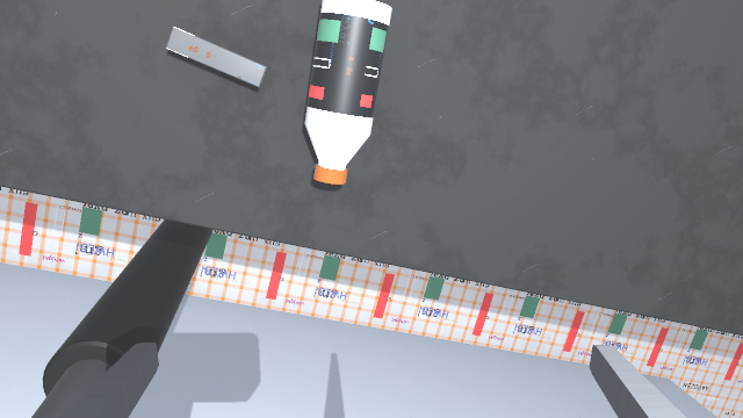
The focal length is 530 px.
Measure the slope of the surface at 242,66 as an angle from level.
0 degrees
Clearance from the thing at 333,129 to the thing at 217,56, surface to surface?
0.040 meters
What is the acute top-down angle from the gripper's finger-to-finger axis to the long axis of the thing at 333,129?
80 degrees
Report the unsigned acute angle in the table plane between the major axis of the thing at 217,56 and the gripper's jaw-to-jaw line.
23 degrees
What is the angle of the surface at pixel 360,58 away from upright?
78 degrees
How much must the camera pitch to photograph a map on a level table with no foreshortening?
17 degrees
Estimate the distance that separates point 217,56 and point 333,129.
0.120 meters
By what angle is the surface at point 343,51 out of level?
17 degrees
